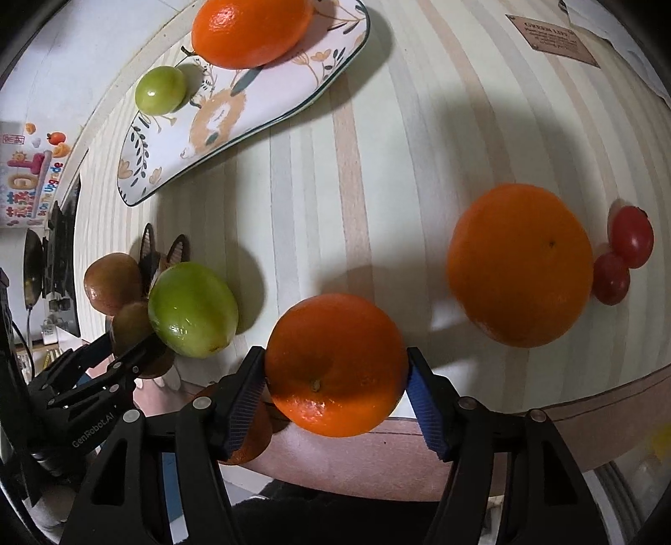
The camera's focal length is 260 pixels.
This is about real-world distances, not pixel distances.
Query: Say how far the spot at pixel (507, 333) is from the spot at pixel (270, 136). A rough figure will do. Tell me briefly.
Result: About 17cm apart.
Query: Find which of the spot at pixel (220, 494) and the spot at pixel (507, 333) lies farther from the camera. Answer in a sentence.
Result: The spot at pixel (507, 333) is deeper.
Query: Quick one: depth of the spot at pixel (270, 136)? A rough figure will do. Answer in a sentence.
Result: The camera is 15cm from the spot at pixel (270, 136).
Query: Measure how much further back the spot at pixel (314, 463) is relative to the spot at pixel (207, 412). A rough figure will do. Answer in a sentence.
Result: The gap is 8cm.
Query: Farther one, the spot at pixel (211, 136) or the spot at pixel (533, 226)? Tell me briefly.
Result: Probably the spot at pixel (211, 136).
